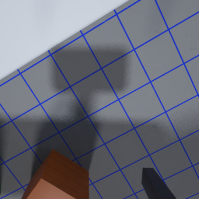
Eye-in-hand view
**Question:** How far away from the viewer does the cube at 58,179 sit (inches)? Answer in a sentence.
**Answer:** From the viewpoint of this photo, the cube at 58,179 is 5.4 inches away.

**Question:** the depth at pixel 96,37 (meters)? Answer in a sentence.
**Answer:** In this image, the depth of pixel 96,37 is roughly 0.150 meters.

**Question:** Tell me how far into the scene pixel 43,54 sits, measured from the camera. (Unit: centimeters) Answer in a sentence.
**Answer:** The z-distance from the camera to pixel 43,54 is 15.0 centimeters.

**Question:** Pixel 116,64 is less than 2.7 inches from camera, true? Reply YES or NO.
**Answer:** NO

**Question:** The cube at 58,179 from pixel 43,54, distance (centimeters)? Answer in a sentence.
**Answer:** The cube at 58,179 and pixel 43,54 are 10.7 centimeters apart.

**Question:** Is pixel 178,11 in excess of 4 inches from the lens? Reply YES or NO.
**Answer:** YES

